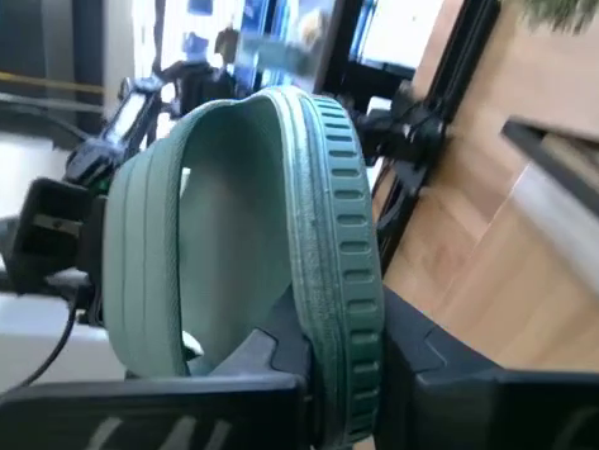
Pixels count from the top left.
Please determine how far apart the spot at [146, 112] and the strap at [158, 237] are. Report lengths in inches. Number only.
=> 18.1
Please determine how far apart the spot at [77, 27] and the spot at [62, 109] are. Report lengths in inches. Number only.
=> 22.4
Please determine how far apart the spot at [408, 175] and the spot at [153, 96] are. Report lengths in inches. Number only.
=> 16.1
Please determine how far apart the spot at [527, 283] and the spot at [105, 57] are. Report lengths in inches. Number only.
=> 129.0
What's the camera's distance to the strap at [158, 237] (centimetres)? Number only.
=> 11.8
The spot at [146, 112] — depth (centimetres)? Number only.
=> 52.6
